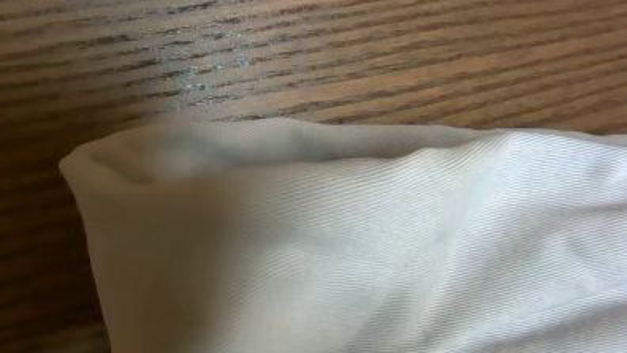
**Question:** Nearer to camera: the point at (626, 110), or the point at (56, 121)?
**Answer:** The point at (56, 121).

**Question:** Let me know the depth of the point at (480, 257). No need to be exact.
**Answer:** Approx. 13 cm.

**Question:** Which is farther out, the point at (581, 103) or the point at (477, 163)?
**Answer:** The point at (581, 103).

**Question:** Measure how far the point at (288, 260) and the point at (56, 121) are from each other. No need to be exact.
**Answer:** Approx. 5 cm.

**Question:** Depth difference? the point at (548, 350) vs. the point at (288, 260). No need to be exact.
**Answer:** Approx. 3 cm.

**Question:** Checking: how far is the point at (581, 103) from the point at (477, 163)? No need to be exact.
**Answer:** Approx. 4 cm.

